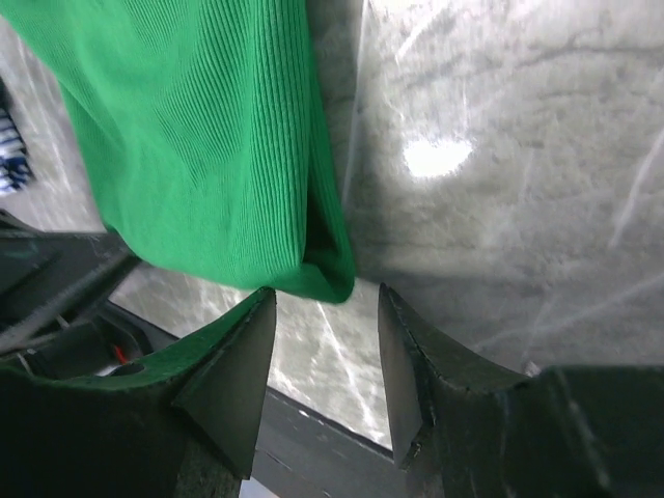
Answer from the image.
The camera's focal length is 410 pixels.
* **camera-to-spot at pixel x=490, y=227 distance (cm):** 11.2
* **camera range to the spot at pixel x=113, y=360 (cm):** 42.3
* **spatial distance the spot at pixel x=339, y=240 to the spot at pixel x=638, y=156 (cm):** 8.4
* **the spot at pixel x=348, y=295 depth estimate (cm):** 14.6
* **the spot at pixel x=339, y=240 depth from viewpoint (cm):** 13.8
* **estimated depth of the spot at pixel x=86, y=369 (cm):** 40.1
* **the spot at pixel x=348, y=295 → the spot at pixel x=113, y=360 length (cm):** 38.0
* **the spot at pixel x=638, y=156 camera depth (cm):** 8.4
